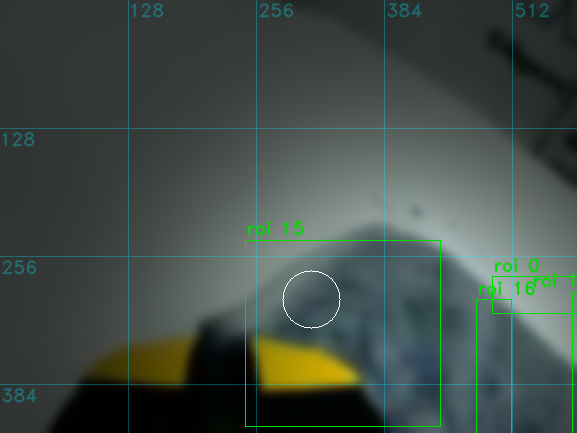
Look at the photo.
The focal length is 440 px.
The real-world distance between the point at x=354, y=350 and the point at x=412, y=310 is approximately 1.6 inches.
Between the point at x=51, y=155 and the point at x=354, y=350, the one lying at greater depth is the point at x=51, y=155.
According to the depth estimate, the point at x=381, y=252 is 8.2 inches from the camera.
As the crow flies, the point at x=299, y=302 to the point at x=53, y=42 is 9.9 inches.
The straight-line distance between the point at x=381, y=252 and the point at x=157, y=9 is 14.8 inches.
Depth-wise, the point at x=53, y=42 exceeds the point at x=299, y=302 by 3.9 inches.
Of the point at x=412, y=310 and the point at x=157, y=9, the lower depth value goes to the point at x=412, y=310.
